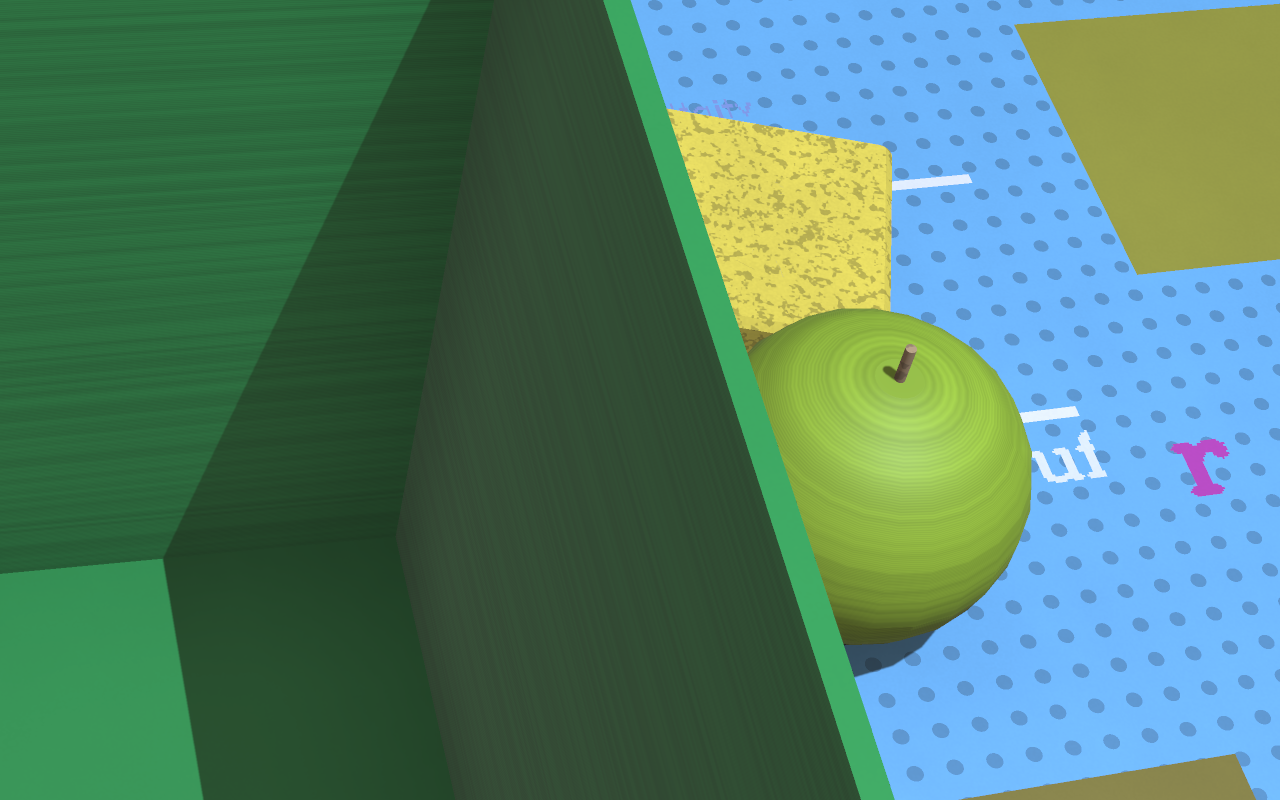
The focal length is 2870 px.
Prompt: Estimate the distance between the camera and the point at (x=1094, y=341). Round it.
Response: 73 cm

Prompt: Say how far the point at (x=104, y=614) is from the point at (x=1094, y=341). Round it.
Response: 26 cm

Prompt: I'd like the distance from the camera to the point at (x=104, y=614). Round it.
Response: 62 cm

Prompt: Find the depth of the point at (x=206, y=594). Round it.
Response: 63 cm

Prompt: Are the camera and the point at (x=67, y=742) more than 30 cm apart? (yes/no)
Response: yes

Prompt: Quick one: depth of the point at (x=143, y=281)? Round it.
Response: 56 cm

Prompt: Find the depth of the point at (x=69, y=575). Round it.
Response: 63 cm

Prompt: Depth to the point at (x=107, y=436), please. Round it.
Response: 60 cm

